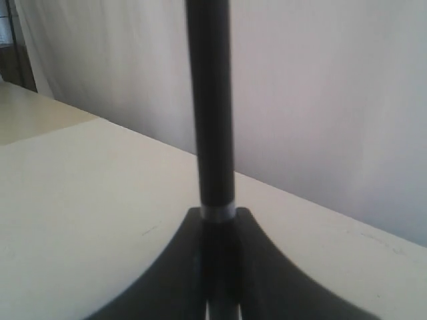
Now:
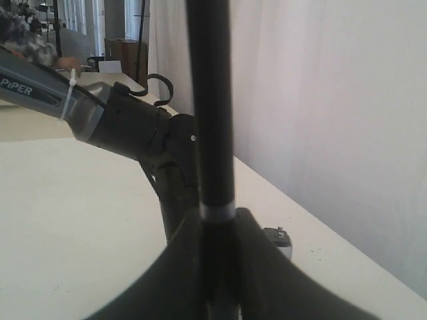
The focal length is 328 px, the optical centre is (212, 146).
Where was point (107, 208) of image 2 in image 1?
[33, 199]
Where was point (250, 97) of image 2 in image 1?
[138, 81]
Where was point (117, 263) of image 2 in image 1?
[55, 231]
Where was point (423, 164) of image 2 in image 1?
[257, 104]
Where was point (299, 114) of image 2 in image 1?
[178, 87]
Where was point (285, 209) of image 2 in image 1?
[181, 162]
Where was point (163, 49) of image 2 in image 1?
[44, 48]
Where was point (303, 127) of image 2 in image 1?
[183, 97]
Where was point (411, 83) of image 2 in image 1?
[238, 50]
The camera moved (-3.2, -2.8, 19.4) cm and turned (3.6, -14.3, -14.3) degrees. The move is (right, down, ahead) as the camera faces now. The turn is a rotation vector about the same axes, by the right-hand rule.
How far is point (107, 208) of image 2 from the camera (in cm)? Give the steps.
Match in image 1: (33, 199)
Lens distortion: small
With the camera's turn undone = (33, 199) rotated by (-3.6, 14.3, 14.3) degrees = (118, 182)
Parallax in y = 182 − 208 = -26 px
Pixels from centre = 182 − 146 = 36 px
Depth = (focal length × move down − pixels from centre × move ahead) / parallax = (328 × (-2.8) − 36 × 19.4) / (-26) = (-918.4 − 698.4) / (-26) = -1616.8 / (-26) = 62.2 cm
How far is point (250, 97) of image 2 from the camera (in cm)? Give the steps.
Match in image 1: (138, 81)
Lens distortion: small
With the camera's turn undone = (138, 81) rotated by (-3.6, 14.3, 14.3) degrees = (236, 97)
Parallax in x = 236 − 250 = -14 px
Pixels from centre = 236 − 212 = 24 px
Depth = (focal length × move right − pixels from centre × move ahead) / parallax = (328 × (-3.2) − 24 × 19.4) / (-14) = (-1049.6 − 465.6) / (-14) = -1515.2 / (-14) = 108.2 cm
